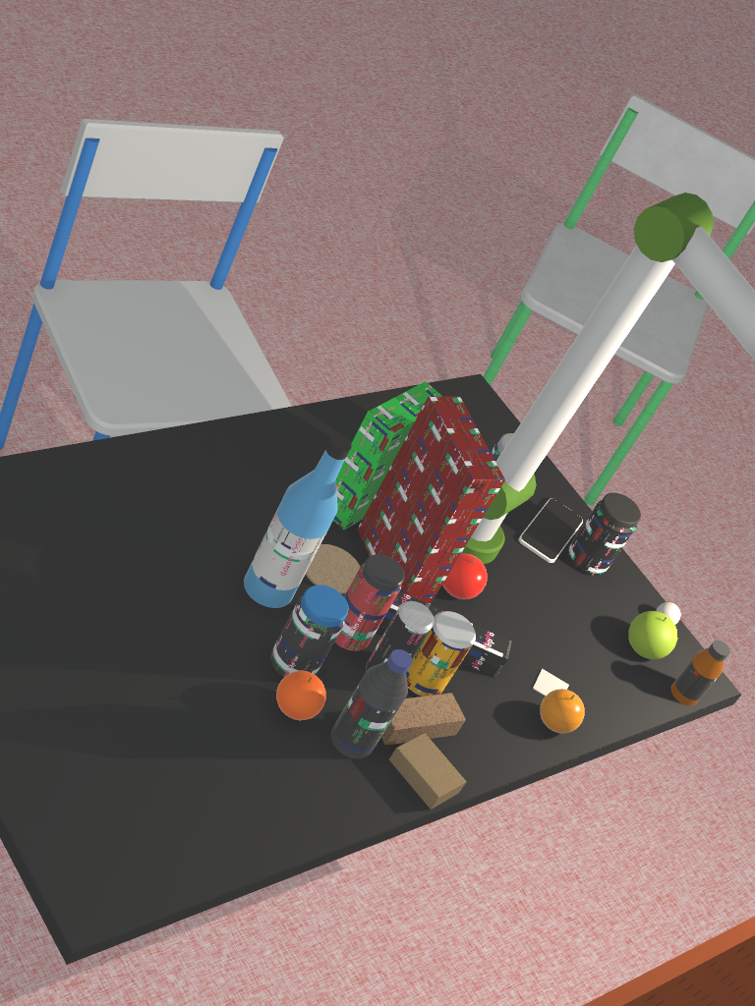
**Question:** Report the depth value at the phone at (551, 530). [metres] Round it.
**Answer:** 2.7 meters

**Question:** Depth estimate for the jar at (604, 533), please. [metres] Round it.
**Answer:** 2.6 meters

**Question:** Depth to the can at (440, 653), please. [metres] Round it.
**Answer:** 2.3 meters

